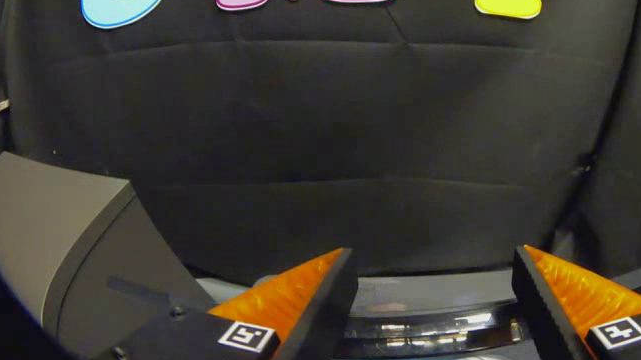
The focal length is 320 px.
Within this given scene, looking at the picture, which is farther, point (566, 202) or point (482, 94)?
point (566, 202)

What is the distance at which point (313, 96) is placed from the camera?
1.872ft

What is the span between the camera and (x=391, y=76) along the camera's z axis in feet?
1.742

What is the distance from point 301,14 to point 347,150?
0.305 meters

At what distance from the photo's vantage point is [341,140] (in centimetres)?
61.8

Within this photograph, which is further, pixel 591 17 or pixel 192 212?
pixel 192 212

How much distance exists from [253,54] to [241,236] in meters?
0.506

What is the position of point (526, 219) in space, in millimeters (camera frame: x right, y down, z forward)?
(527, 145, 726)

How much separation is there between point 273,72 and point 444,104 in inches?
12.88

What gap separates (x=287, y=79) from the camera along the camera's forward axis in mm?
558

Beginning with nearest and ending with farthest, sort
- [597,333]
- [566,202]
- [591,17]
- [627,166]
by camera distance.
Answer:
[597,333]
[591,17]
[627,166]
[566,202]

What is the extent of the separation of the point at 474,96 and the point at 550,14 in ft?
0.814

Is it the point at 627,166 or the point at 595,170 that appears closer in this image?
the point at 627,166

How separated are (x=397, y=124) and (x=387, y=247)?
0.383 meters

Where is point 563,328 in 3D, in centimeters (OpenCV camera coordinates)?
(6.5, 5.9, 6.9)

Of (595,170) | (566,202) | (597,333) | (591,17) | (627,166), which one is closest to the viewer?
(597,333)

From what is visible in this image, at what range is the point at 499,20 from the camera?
1.427 feet

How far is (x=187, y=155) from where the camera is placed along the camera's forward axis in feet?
2.242

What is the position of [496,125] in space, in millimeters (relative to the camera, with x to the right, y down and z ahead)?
(349, -120, 565)

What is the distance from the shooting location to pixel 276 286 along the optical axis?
12.8 centimetres

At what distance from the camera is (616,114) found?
0.491 m

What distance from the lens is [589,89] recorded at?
487 mm

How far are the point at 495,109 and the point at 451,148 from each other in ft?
0.421
